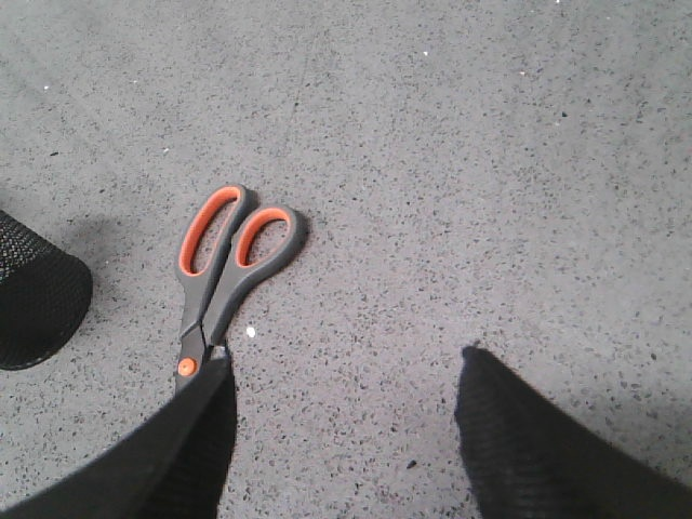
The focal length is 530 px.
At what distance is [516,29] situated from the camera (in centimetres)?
36.5

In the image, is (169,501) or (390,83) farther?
(390,83)

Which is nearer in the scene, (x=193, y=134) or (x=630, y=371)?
(x=630, y=371)

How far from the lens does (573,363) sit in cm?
24.8

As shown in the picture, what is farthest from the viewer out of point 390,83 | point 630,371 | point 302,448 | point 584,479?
point 390,83

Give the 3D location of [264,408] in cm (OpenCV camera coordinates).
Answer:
(-4.5, 8.3, 27.7)

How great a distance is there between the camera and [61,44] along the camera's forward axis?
1.670 feet

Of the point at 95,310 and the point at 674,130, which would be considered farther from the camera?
the point at 95,310

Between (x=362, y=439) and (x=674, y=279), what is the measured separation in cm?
16.8

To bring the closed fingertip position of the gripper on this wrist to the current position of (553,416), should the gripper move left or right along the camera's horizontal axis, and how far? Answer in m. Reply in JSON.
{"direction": "right", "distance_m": 0.031}

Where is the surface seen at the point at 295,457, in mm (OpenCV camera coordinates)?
(-27, 102, 260)

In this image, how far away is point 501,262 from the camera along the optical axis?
0.283 metres

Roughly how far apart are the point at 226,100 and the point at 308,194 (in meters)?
0.124

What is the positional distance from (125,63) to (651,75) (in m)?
0.407

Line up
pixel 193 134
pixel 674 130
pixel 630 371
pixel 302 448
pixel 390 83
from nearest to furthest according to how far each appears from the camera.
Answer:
pixel 630 371 → pixel 302 448 → pixel 674 130 → pixel 390 83 → pixel 193 134

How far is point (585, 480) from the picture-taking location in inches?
2.64

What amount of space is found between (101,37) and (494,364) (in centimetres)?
51.9

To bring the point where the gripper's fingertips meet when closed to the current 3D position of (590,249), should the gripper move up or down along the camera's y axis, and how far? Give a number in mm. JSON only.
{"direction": "up", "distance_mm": 31}

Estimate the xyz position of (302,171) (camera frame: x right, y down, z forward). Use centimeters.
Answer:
(-3.2, -5.1, 35.2)

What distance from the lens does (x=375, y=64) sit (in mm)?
385

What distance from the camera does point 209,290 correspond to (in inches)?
12.23

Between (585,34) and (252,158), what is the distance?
23.5 centimetres

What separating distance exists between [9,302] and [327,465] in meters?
0.218

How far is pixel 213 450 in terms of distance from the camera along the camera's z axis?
9.5 cm

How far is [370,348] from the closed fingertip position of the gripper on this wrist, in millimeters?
162

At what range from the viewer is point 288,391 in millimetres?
278

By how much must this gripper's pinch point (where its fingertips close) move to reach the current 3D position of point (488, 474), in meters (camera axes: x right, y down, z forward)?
(0.025, 0.010, -0.019)
